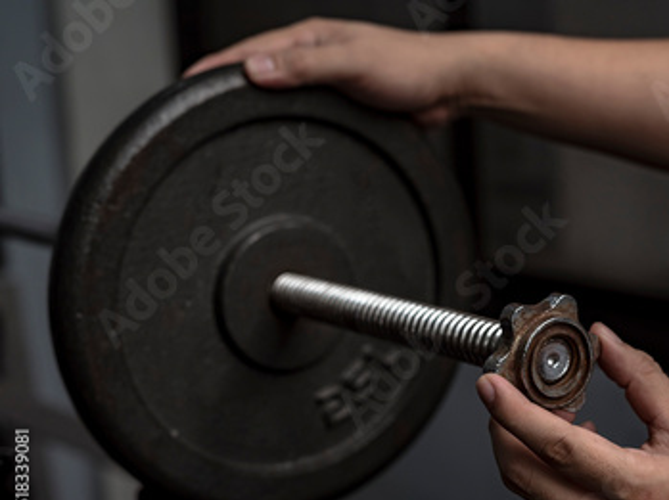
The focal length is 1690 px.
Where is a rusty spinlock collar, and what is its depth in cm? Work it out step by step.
Position in the image: (547, 351)
Edge pixels: (524, 305), (574, 410)
Size in pixels = √((574 − 524)² + (410 − 305)²) = 116 px
Actual size ≈ 5.7 cm
Depth = focal length × actual size ÷ size in pixels = 1690 × 5.7 ÷ 116 = 83.0 cm
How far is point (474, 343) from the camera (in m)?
0.865
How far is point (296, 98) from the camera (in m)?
1.010
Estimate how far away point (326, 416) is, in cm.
105.6
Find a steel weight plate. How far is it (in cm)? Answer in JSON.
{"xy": [215, 271], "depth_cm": 99.6}
